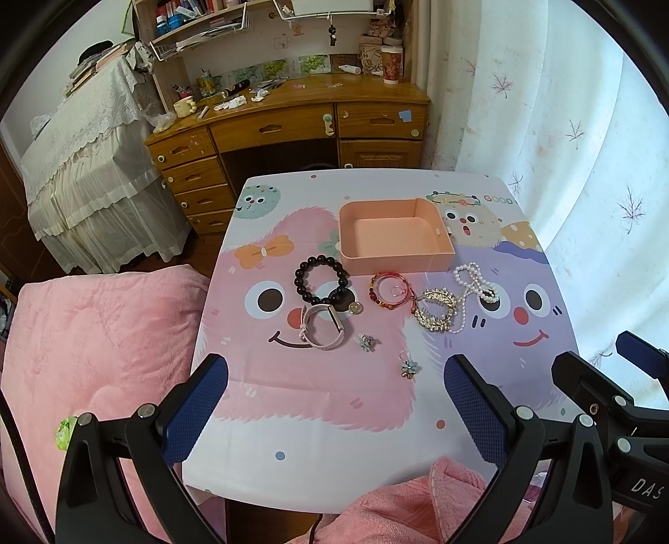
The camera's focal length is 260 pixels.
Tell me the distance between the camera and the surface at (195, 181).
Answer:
Roughly 100.4 cm.
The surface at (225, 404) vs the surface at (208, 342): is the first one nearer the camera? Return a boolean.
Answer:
True
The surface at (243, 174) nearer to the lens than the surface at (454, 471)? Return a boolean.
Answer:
False
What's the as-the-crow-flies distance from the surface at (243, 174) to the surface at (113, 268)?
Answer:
Roughly 108.1 cm.
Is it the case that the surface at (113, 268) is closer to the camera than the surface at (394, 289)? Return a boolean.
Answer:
False
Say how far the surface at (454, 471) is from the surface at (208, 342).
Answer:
Roughly 37.9 cm.
